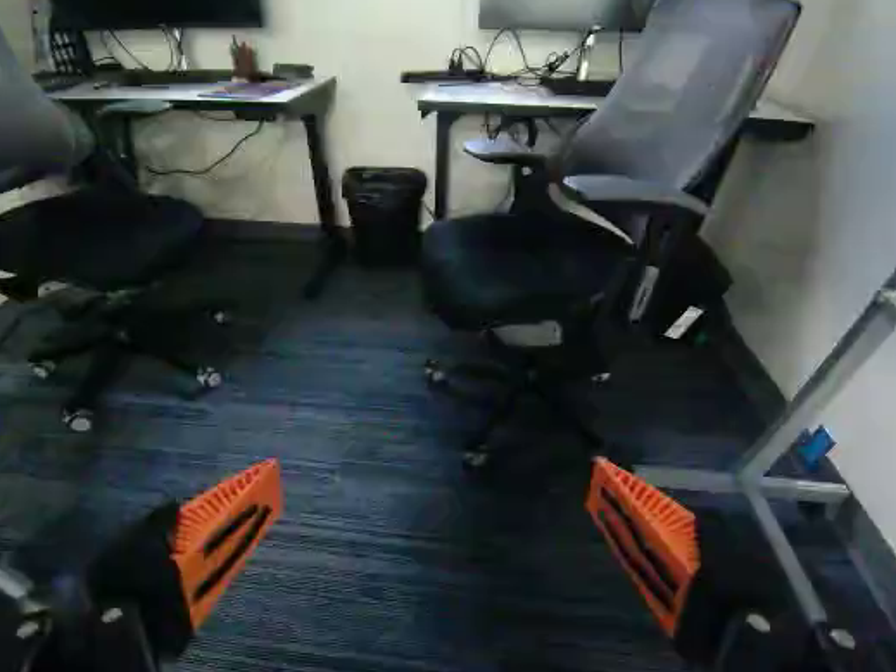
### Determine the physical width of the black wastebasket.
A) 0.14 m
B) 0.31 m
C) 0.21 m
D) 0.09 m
B

